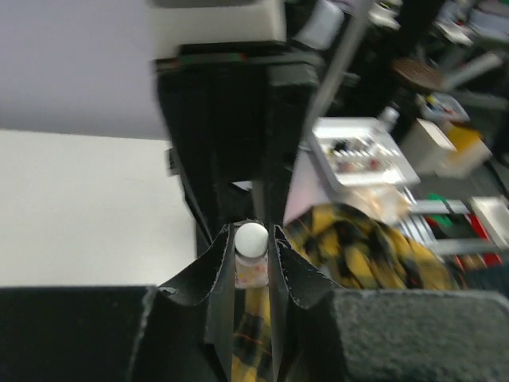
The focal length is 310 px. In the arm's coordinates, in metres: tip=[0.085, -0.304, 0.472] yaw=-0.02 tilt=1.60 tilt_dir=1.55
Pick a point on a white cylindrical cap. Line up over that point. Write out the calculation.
White cylindrical cap: pixel (251, 236)
Spot straight below the gripper: (252, 231)
Gap right in the picture ≈ -0.002 m
Gap up in the picture ≈ -0.008 m
Picture right, in the arm's axes = (cos(yaw), sin(yaw)) = (cos(-0.02), sin(-0.02)) = (1.000, -0.020)
Picture up, in the arm's axes = (-sin(yaw), cos(yaw)) = (0.020, 1.000)
Move = gap right × picture right + gap up × picture up = -0.002 × (1.000, -0.020) + (-0.008) × (0.020, 1.000) = (-0.002, -0.008) m
Goal = tip + move = (0.085, -0.304) + (-0.002, -0.008) = (0.083, -0.312) m
Length of the move = √((-0.002)² + (-0.008)²) = 0.008 m
Already lined up (within 0.02 m)? 0.008 < 0.02, so yes
